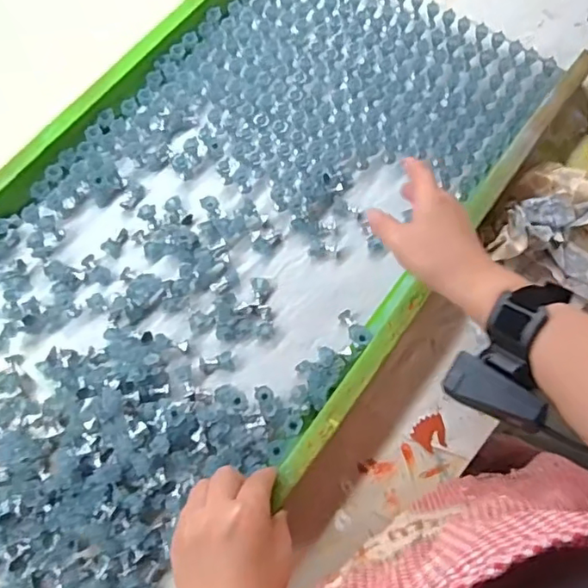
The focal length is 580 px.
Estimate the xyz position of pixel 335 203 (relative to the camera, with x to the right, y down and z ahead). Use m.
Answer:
(0.043, -0.092, 0.577)

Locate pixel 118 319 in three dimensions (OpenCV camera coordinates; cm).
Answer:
(-16.1, 2.3, 54.5)

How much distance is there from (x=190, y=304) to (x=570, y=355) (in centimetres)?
33.1

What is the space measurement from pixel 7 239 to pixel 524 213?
1.671ft

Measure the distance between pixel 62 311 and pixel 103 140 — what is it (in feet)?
0.60

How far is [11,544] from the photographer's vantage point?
0.49m

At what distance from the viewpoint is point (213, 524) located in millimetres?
396

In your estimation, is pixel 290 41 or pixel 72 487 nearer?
pixel 72 487

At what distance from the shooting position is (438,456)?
50.8 centimetres

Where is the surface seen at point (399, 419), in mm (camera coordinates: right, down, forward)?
(97, 114, 526)

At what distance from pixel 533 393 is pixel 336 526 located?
0.21 metres

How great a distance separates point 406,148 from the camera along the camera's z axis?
0.60 metres

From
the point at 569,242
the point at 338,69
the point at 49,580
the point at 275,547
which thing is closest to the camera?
the point at 275,547

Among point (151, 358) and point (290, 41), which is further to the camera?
point (290, 41)

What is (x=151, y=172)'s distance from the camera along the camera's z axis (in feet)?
1.98

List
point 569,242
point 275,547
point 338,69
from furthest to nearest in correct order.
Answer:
point 338,69
point 569,242
point 275,547

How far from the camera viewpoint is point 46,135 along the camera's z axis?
1.943 feet

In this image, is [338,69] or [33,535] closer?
[33,535]

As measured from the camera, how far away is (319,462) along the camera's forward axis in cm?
51.8

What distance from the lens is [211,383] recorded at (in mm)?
528

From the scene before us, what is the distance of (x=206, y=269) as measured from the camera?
21.94 inches

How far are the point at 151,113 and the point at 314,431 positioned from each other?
375mm

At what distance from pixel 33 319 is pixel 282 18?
0.42 metres
